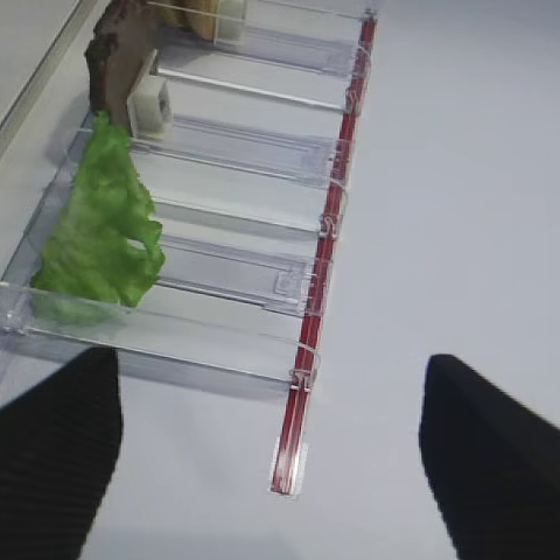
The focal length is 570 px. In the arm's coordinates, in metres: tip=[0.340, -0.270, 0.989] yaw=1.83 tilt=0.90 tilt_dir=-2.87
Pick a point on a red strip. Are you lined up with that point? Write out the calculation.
Red strip: at (291, 442)
Where the gripper would land if lowered straight down: (282, 503)
Gap right in the picture: about 0.005 m
Gap up in the picture: about 0.029 m
Picture right, in the arm's axes = (cos(yaw), sin(yaw)) = (cos(1.83), sin(1.83)) = (-0.256, 0.967)
Picture up, in the arm's axes = (-sin(yaw), cos(yaw)) = (-0.967, -0.256)
Move = gap right * picture right + gap up * picture up = 0.005 * (-0.256, 0.967) + 0.029 * (-0.967, -0.256) = (-0.029, -0.003) m
Target = tip + move = (0.340, -0.270) + (-0.029, -0.003) = (0.311, -0.273) m
Distance to move = sqrt((-0.029)^2 + (-0.003)^2) = 0.029 m
Lined up (within 0.02 m)? 0.029 >= 0.02, so no
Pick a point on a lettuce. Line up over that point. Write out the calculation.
Lettuce: at (102, 256)
Where the gripper would land if lowered straight down: (282, 503)
Gap right in the picture: about -0.094 m
Gap up in the picture: about 0.113 m
Picture right, in the arm's axes = (cos(yaw), sin(yaw)) = (cos(1.83), sin(1.83)) = (-0.256, 0.967)
Picture up, in the arm's axes = (-sin(yaw), cos(yaw)) = (-0.967, -0.256)
Move = gap right * picture right + gap up * picture up = -0.094 * (-0.256, 0.967) + 0.113 * (-0.967, -0.256) = (-0.085, -0.120) m
Target = tip + move = (0.340, -0.270) + (-0.085, -0.120) = (0.255, -0.390) m
Distance to move = sqrt((-0.085)^2 + (-0.120)^2) = 0.147 m
Lined up before the move (within 0.02 m)? 0.147 >= 0.02, so no
